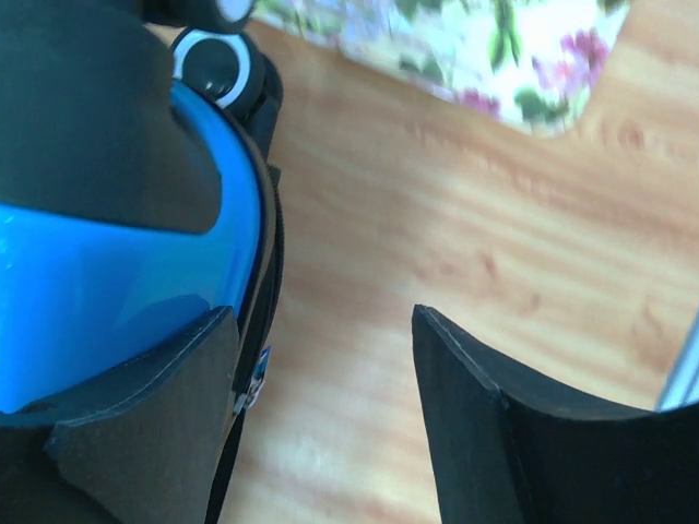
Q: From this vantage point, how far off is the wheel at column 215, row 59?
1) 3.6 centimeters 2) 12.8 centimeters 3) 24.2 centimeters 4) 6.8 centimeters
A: 3
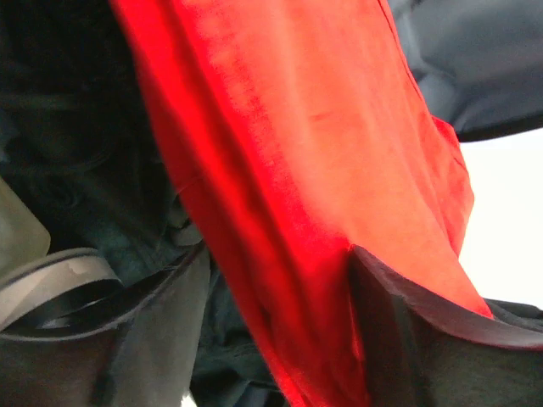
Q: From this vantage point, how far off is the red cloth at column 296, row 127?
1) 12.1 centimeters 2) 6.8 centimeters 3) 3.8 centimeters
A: 1
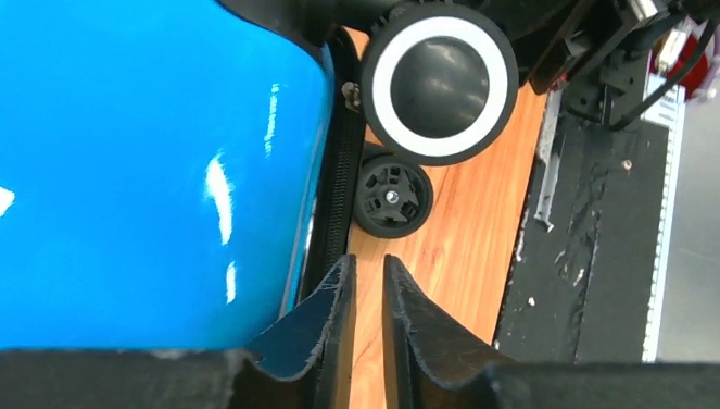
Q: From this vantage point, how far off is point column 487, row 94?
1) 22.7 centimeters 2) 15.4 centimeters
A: 2
